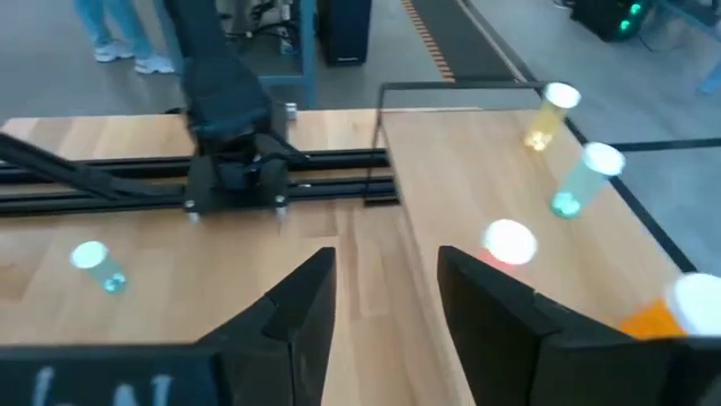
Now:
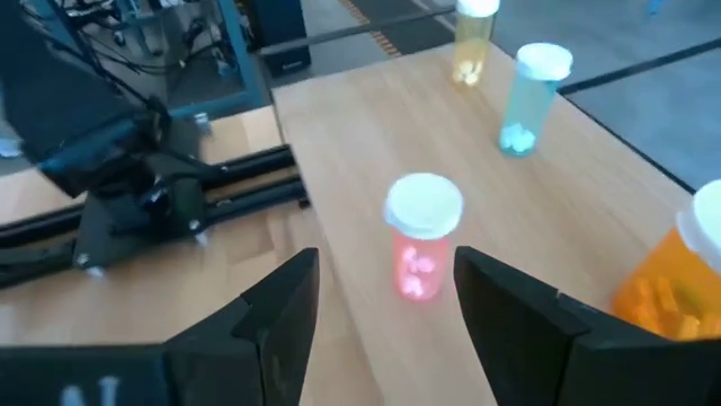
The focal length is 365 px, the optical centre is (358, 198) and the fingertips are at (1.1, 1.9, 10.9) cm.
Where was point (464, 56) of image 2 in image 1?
[538, 128]
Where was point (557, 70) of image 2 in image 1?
[611, 169]
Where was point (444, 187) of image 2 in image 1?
[523, 233]
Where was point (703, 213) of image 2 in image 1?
[683, 292]
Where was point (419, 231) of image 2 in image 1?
[505, 257]
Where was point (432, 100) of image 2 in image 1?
[504, 154]
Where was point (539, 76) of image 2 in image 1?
[597, 169]
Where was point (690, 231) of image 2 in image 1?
[671, 300]
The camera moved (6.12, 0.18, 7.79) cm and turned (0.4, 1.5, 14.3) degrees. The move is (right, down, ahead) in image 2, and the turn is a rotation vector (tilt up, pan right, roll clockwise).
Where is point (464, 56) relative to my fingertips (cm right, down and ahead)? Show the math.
In image 1: (538, 128)
Lens distortion: small
Without the rotation = (538, 128) rotated by (-0.4, -1.5, -14.3) degrees = (504, 91)
Parallax in x = 504 - 464 = 40 px
Pixels from centre = 504 - 358 = 146 px
Depth = (focal length × move right - pixels from centre × move ahead) / parallax = (365 × 6.12 - 146 × 7.79) / 40 = (2233.8 - 1137.34) / 40 = 1096.46 / 40 = 27.4 cm
Right of the camera = (x - centre x) × depth / focal length = (464 - 358) × 27.4 / 365 = 8.0 cm
Down from the camera = (y - centre y) × depth / focal length = (56 - 198) × 27.4 / 365 = -10.7 cm
Offset = (right, down, depth) - fingertips = (8.0, -10.7, 27.4) - (1.1, 1.9, 10.9) = (6.9, -12.6, 16.5) cm
Between the fingers? no
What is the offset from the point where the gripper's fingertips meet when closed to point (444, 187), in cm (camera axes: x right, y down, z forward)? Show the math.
In image 1: (523, 233)
Lens distortion: small
Without the rotation = (523, 233) rotated by (-0.4, -1.5, -14.3) degrees = (516, 195)
Parallax in x = 516 - 444 = 72 px
Pixels from centre = 516 - 358 = 158 px
Depth = (focal length × move right - pixels from centre × move ahead) / parallax = (365 × 6.12 - 158 × 7.79) / 72 = (2233.8 - 1230.82) / 72 = 1002.98 / 72 = 13.9 cm
Right of the camera = (x - centre x) × depth / focal length = (444 - 358) × 13.9 / 365 = 3.3 cm
Down from the camera = (y - centre y) × depth / focal length = (187 - 198) × 13.9 / 365 = -0.4 cm
Offset = (right, down, depth) - fingertips = (3.3, -0.4, 13.9) - (1.1, 1.9, 10.9) = (2.2, -2.3, 3.0) cm
Between the fingers? no
